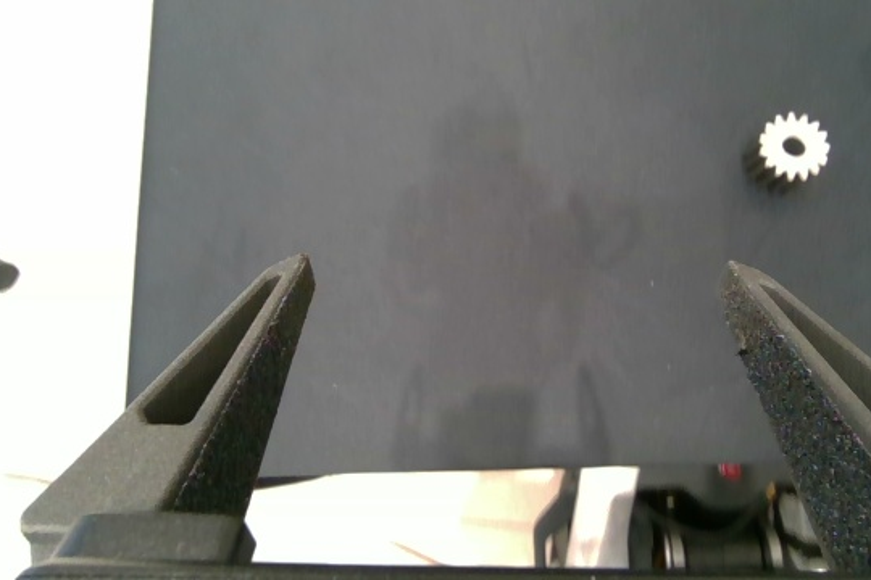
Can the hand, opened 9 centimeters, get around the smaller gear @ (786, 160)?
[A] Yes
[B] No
[A]
